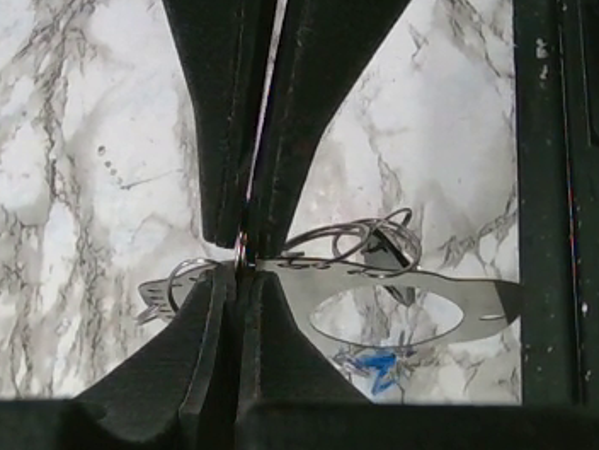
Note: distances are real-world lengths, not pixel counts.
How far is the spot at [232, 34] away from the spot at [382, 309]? Somewhere around 30.4cm.
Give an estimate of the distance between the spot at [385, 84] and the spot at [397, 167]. approx 6.0cm
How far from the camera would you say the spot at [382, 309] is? About 38.8cm.
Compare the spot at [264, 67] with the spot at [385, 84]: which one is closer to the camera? Closer: the spot at [264, 67]
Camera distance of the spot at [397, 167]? Somewhere near 41.4cm.
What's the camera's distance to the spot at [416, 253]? It's 38.8cm away.
